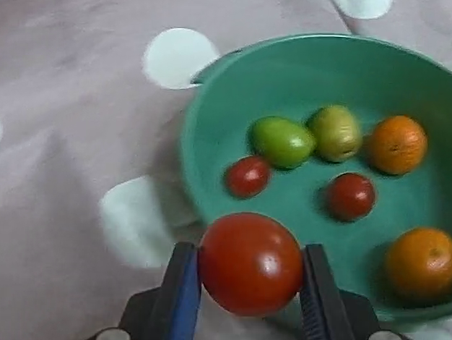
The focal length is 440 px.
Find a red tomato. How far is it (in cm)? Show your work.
Position in the image: (247, 259)
Edge pixels: (198, 264), (302, 264)
Size in the image = 302 − 198 = 104 px
Actual size ≈ 2.7 cm
Distance = focal length × actual size ÷ size in the image = 440 × 2.7 ÷ 104 = 11.4 cm
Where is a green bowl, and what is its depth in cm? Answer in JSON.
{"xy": [291, 76], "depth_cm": 31.1}
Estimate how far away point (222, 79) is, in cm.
26.3
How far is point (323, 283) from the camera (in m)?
0.099
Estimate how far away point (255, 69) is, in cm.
28.9
